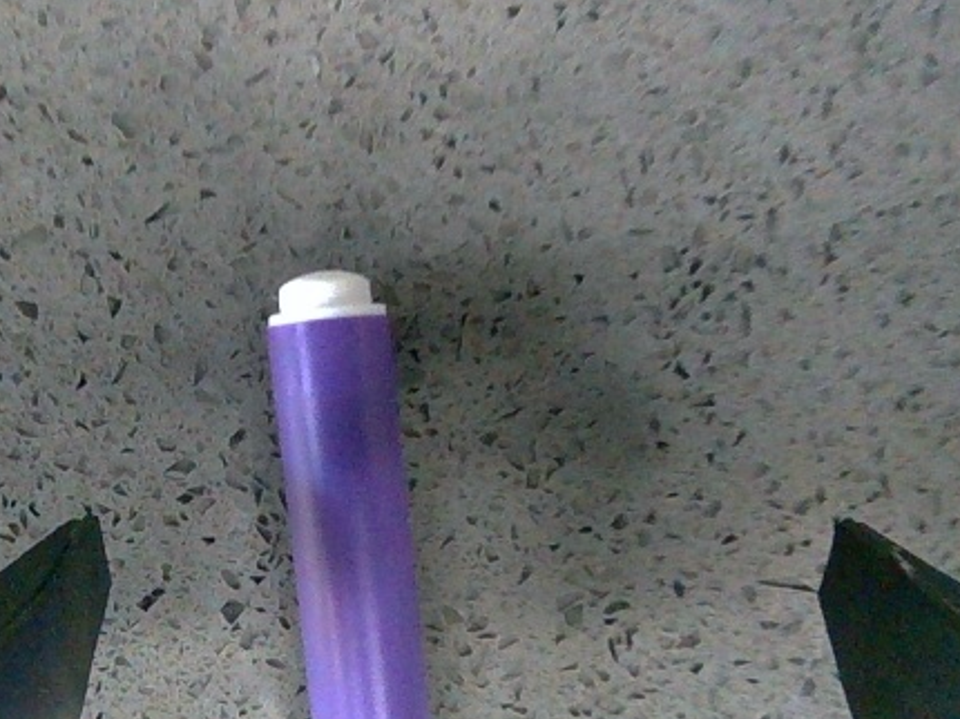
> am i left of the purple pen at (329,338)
No
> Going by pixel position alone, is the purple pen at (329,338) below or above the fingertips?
Above
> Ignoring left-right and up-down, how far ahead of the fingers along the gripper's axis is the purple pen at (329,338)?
About 17 mm
